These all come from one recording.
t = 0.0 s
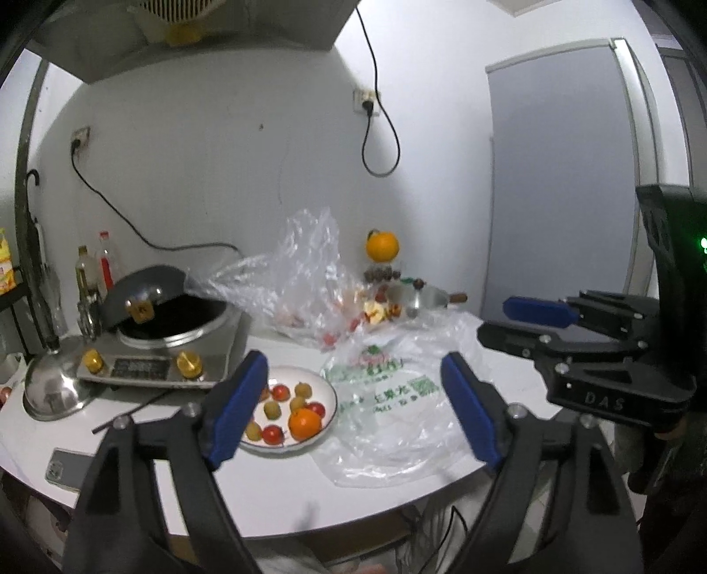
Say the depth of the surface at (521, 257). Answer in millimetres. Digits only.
680
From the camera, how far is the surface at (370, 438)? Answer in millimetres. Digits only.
326
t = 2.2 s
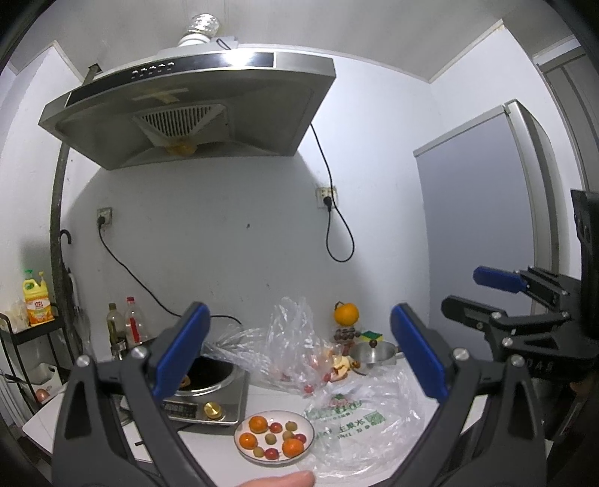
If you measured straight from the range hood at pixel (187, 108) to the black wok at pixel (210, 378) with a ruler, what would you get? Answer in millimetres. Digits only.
804
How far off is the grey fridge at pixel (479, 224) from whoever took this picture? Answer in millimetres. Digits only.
566
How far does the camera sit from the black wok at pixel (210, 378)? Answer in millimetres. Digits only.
514
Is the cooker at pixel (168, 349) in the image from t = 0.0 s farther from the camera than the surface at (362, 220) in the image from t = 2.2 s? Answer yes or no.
no
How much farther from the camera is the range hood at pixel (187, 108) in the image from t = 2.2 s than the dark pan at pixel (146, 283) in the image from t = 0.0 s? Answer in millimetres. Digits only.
108
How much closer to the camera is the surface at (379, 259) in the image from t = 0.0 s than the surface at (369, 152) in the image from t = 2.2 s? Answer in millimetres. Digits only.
255
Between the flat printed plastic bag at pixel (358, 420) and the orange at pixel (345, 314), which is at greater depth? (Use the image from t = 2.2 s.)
orange
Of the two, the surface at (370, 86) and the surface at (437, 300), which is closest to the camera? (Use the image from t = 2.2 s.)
surface at (437, 300)
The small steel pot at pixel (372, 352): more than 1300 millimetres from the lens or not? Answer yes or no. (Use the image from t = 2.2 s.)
no
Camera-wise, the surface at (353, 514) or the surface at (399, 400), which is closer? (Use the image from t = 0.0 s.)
surface at (353, 514)
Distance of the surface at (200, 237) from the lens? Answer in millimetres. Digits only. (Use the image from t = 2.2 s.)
851
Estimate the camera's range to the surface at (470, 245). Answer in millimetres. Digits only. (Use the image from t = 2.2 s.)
611
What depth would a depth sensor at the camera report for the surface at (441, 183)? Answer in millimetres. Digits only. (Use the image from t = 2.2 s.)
717
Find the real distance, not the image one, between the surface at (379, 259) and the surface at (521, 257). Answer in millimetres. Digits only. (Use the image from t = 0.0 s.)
432
